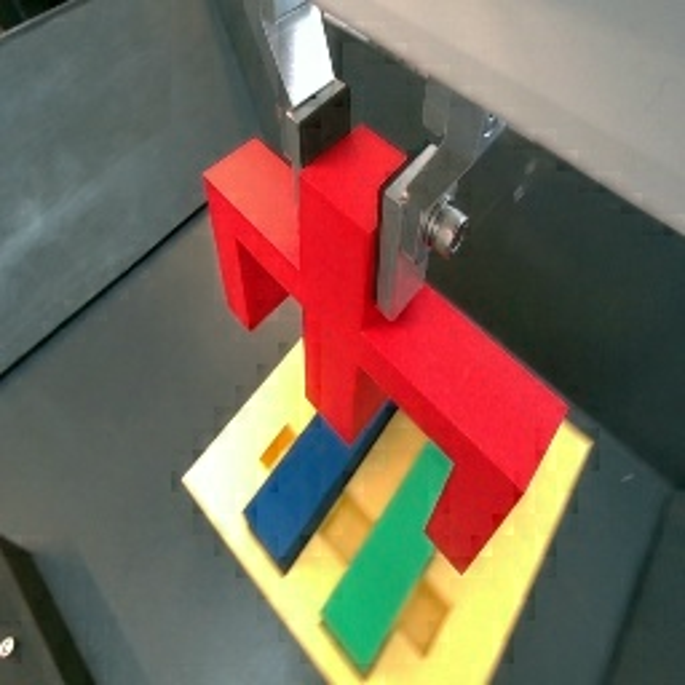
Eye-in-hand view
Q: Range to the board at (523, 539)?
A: Close to 29.9 cm.
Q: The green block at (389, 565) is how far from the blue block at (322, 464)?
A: I'd say 6.8 cm.
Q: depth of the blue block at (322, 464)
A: Approximately 29.8 cm.
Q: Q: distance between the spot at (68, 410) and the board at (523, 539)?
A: 41.5 cm or so.
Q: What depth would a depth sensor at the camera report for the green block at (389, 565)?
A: Estimated at 26.8 cm.
